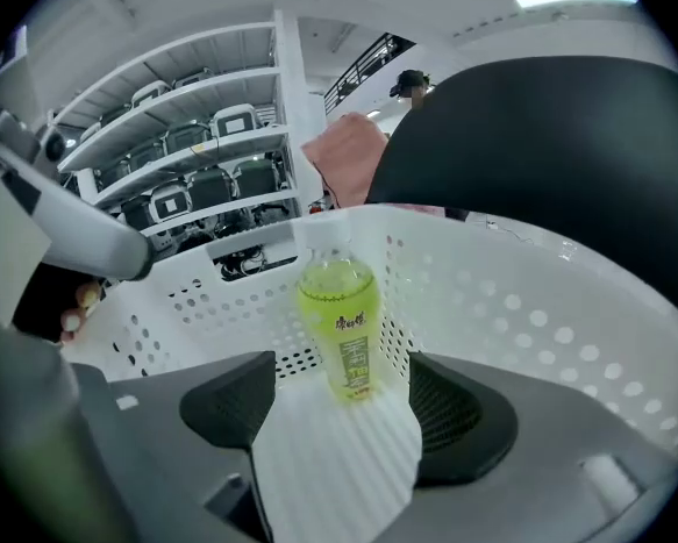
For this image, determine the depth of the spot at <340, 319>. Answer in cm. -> around 10.9cm
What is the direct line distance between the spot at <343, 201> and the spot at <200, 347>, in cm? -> around 84.6cm
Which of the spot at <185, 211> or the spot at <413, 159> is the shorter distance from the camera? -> the spot at <413, 159>
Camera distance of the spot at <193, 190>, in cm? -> around 87.9cm
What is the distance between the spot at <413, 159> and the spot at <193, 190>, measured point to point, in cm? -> around 130.6cm
